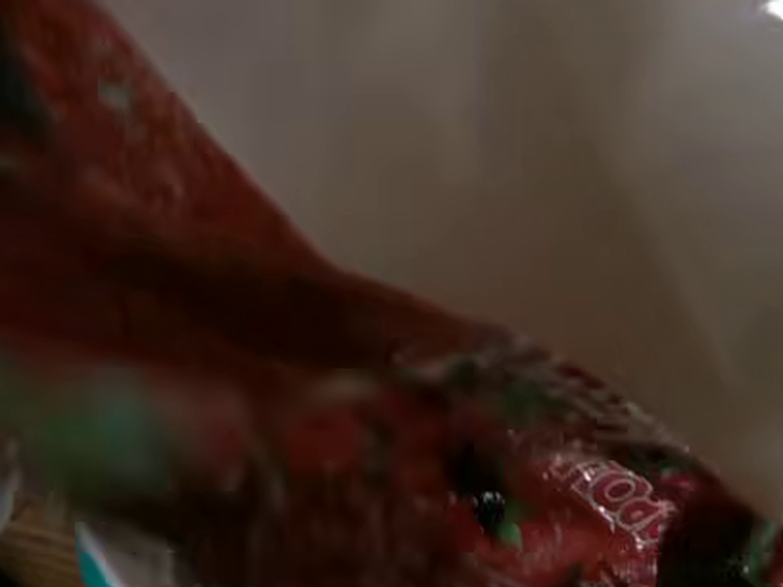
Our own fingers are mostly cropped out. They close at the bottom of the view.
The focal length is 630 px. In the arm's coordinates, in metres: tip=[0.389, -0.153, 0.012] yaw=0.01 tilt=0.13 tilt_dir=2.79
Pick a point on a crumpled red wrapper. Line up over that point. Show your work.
Crumpled red wrapper: pixel (494, 478)
Going straight down, the gripper lands at: (469, 567)
Error right in the image: about 0.003 m
Error up in the image: about 0.016 m
Image right, in the arm's axes = (cos(yaw), sin(yaw)) = (cos(0.01), sin(0.01)) = (1.000, 0.010)
Image up, in the arm's axes = (-sin(yaw), cos(yaw)) = (-0.010, 1.000)
Move = error right * image right + error up * image up = 0.003 * (1.000, 0.010) + 0.016 * (-0.010, 1.000) = (0.003, 0.016) m
New position = tip + move = (0.389, -0.153) + (0.003, 0.016) = (0.392, -0.137) m
Length of the move = sqrt(0.003^2 + 0.016^2) = 0.016 m
Lined up before moving (within 0.02 m)? 0.016 < 0.02, so yes
